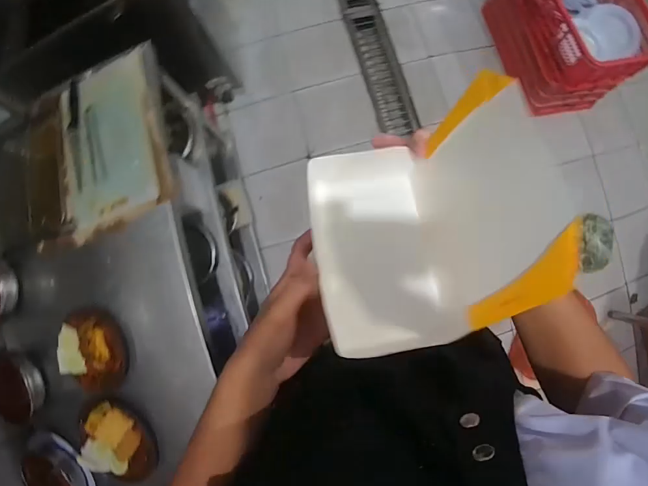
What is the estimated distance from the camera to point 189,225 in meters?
1.06

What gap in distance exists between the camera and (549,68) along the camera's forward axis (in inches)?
47.43

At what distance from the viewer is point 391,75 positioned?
1638 millimetres

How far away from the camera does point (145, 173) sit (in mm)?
744

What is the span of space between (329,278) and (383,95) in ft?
4.90

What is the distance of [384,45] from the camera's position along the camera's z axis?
1589 millimetres

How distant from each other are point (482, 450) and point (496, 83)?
27.6 centimetres

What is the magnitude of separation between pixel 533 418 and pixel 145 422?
2.463ft

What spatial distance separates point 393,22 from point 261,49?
59.7 cm

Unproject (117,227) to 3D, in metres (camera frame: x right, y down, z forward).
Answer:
(-0.426, -0.028, 0.746)

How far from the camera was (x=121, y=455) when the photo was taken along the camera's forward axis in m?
0.71

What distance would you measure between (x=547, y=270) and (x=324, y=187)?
10.45 inches

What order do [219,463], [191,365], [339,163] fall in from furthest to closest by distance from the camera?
[191,365]
[339,163]
[219,463]

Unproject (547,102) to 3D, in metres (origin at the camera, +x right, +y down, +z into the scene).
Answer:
(0.874, -0.555, 1.333)

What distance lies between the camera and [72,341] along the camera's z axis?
0.71m

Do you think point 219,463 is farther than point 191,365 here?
No

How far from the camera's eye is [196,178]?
42.36 inches

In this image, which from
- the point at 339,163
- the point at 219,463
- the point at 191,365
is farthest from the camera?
the point at 191,365

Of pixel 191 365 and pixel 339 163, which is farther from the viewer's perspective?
pixel 191 365

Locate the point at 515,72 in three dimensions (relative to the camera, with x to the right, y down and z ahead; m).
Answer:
(0.796, -0.719, 1.438)

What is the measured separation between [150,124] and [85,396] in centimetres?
60.3

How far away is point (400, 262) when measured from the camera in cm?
40.3
